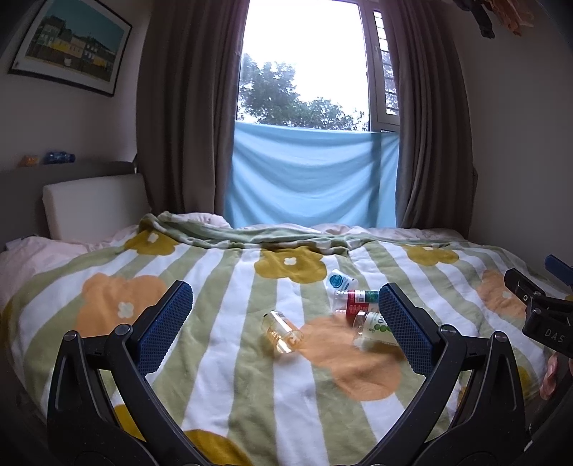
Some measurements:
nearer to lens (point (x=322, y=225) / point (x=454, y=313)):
point (x=454, y=313)
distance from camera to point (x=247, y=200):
1315mm
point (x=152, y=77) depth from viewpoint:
927mm
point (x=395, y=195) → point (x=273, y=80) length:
1058mm
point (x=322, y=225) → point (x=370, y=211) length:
423mm
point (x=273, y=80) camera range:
1189mm
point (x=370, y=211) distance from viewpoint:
1359mm
